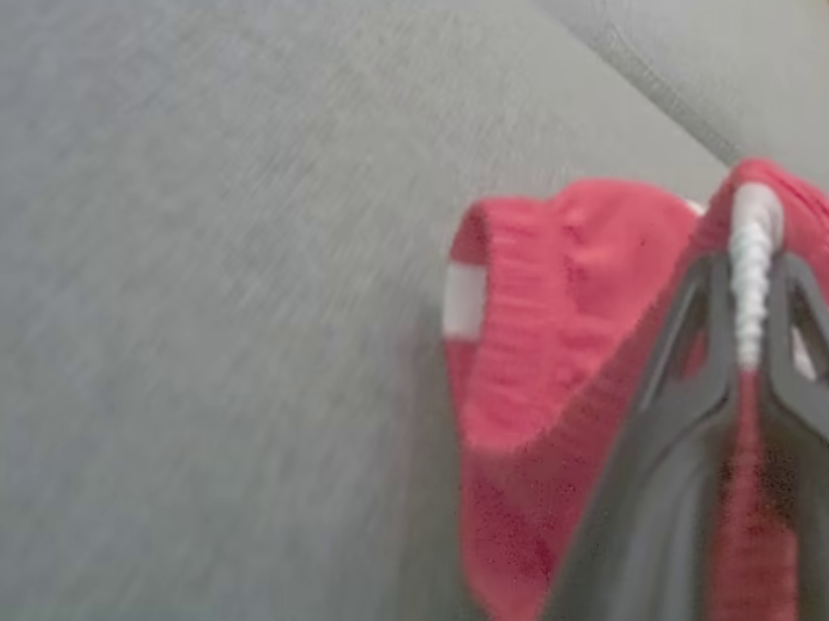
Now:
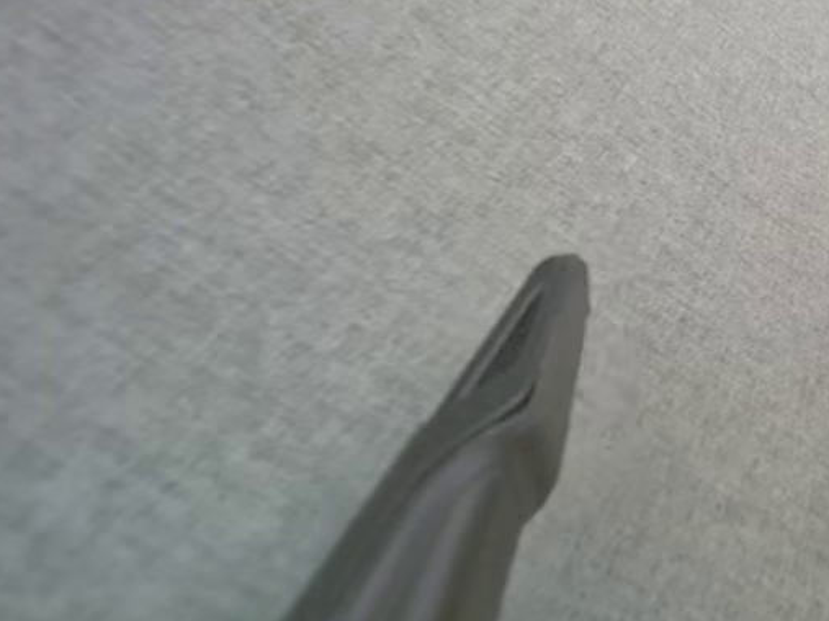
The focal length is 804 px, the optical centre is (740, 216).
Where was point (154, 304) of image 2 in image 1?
out of view
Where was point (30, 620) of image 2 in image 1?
out of view
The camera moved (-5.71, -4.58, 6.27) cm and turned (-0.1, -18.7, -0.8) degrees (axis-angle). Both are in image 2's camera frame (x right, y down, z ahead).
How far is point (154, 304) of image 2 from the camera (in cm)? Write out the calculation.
In image 1: out of view, so can't triangulate
Estimated depth: about 9.5 cm
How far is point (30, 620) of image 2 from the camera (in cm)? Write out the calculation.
In image 1: out of view, so can't triangulate
Estimated depth: about 7.3 cm
